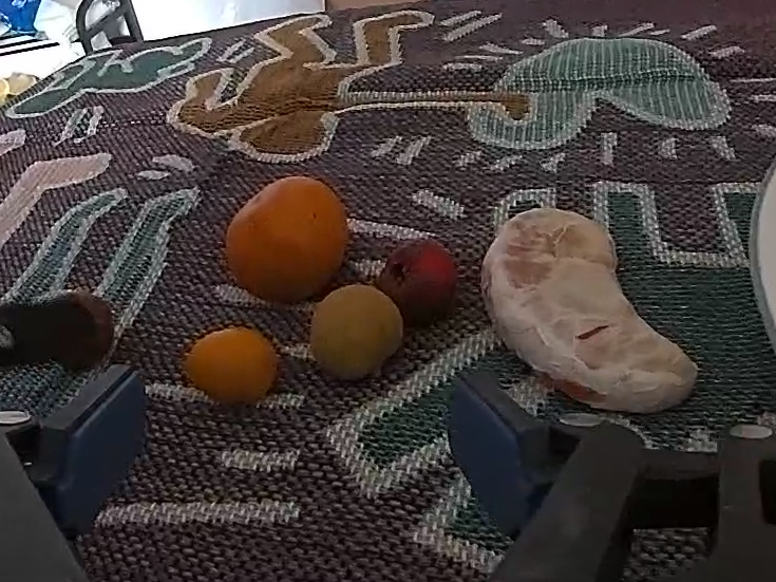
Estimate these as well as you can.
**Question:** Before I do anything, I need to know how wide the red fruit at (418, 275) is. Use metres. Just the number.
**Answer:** 0.022

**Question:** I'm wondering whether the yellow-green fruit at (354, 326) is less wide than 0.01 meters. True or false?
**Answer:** false

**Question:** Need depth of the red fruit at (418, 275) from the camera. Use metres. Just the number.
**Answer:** 0.229

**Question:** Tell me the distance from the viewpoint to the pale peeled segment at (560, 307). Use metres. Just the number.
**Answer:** 0.205

